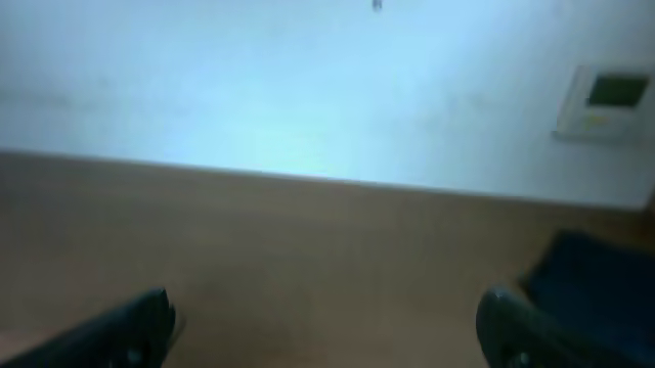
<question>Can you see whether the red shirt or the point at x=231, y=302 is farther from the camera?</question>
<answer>I don't see the red shirt anywhere in the frame.</answer>
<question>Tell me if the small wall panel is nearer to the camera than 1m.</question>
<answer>Yes</answer>
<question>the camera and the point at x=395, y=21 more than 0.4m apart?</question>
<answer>Yes</answer>
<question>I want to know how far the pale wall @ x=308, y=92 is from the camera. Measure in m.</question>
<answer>0.619m</answer>
